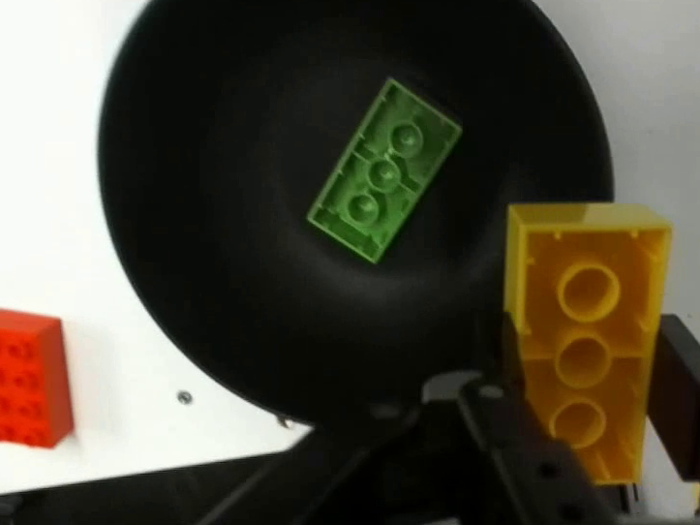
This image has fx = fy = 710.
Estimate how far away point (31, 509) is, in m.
1.303
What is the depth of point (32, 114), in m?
0.306
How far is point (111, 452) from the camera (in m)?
0.369
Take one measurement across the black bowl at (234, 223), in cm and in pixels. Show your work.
True span ≈ 17.2 cm
Opposite edges: (102, 199), (612, 199)
Apparent span = 612 − 102 = 510 px
